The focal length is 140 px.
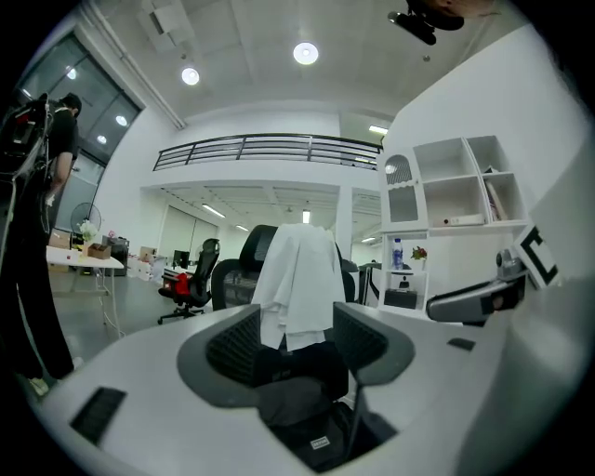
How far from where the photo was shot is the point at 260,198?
3.46 m

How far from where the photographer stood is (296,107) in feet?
9.62

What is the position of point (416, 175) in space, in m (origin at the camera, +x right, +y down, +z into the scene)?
(0.799, -0.427, 0.743)

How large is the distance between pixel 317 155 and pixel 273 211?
210.5cm

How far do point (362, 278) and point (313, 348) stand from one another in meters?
1.53

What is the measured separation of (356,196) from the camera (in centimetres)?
277.1

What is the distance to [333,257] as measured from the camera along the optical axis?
1.515ft

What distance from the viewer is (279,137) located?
267.6cm

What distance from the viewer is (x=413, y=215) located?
0.74m

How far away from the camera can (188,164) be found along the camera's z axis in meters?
2.66

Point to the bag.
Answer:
(298,408)

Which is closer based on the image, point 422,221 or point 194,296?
point 422,221

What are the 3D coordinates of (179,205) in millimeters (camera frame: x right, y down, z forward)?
(-3881, -1049, 3735)

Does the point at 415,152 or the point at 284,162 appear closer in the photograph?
the point at 415,152

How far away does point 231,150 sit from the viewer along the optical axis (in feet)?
8.70

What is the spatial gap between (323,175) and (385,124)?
2867mm

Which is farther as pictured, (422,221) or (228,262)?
(422,221)

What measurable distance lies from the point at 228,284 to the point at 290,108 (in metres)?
4.42
